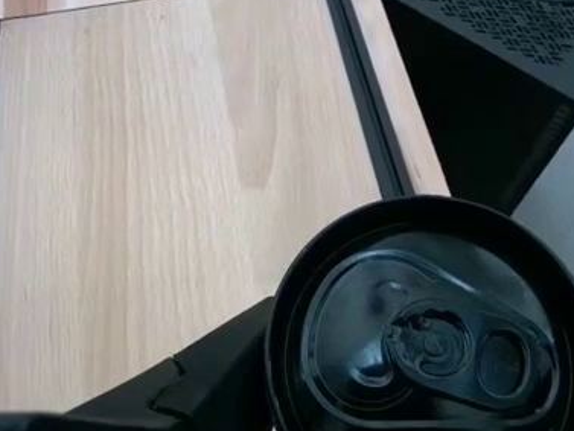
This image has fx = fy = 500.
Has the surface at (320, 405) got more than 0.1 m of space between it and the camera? No.
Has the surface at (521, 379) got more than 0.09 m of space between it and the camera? No.
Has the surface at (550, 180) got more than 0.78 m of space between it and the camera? Yes.
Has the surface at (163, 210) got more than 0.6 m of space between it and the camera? No.
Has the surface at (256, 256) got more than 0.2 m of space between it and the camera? Yes.
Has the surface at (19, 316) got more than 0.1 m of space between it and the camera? Yes.
